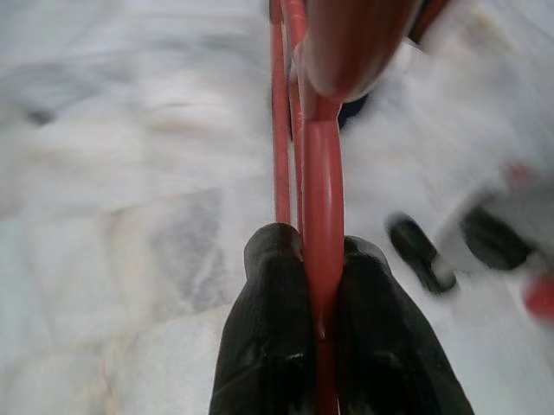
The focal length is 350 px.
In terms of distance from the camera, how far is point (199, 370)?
2.211 feet

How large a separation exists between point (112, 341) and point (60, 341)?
0.103 metres

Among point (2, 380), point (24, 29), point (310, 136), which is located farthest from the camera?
point (24, 29)

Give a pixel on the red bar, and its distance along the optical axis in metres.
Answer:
[320,216], 0.074 metres

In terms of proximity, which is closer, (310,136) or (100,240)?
(310,136)

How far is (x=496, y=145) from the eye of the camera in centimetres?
82.0

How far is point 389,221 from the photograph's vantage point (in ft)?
2.478

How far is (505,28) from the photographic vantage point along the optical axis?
2.866 feet

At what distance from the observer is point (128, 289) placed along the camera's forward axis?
698 mm

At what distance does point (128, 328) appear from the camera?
68.5 cm

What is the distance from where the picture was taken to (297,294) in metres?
0.066

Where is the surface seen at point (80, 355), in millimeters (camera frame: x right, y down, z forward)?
(-387, 288, 675)

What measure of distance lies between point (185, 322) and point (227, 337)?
26.89 inches

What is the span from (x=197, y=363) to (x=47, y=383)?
0.286 metres

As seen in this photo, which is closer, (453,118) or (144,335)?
(144,335)

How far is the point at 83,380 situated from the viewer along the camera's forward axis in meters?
0.667

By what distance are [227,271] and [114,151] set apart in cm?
36.7

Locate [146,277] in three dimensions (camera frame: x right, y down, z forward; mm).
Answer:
(-270, 141, 705)
